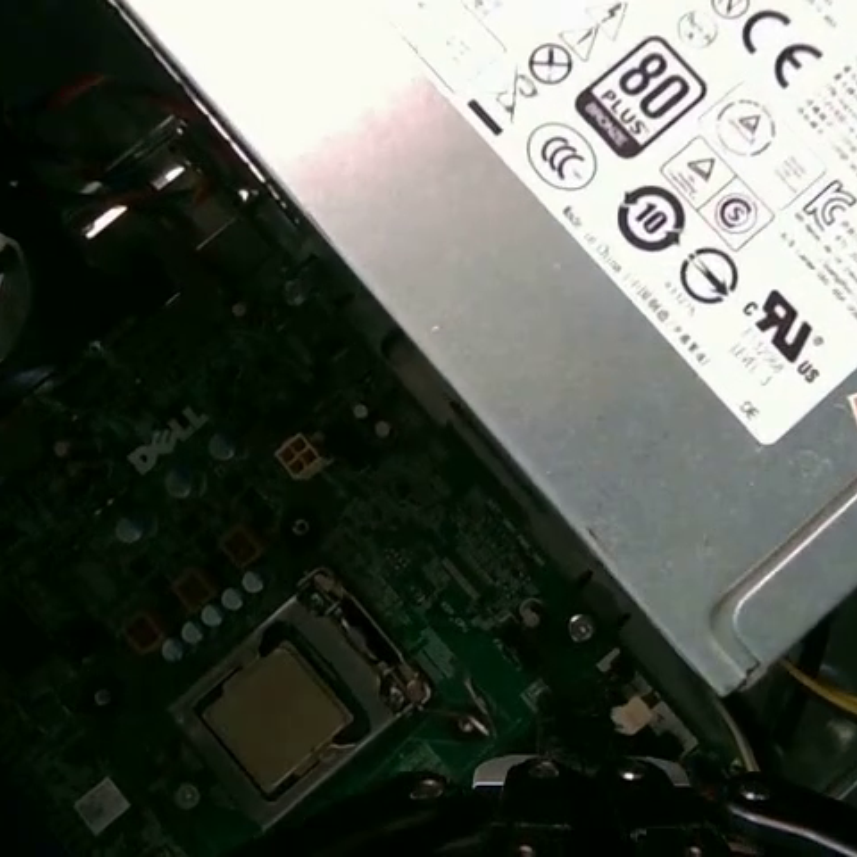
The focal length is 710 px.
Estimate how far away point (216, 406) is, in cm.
21.1
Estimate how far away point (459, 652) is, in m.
0.207
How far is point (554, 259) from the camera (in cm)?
7.2
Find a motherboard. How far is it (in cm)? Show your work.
Location: (256, 593)
Opposite edges: (40, 809), (488, 471)
Apparent size = √((488 − 40)² + (809 − 471)²) = 561 px
Actual size ≈ 16.1 cm
Depth = focal length × actual size ÷ apparent size = 710 × 16.1 ÷ 561 = 20.4 cm
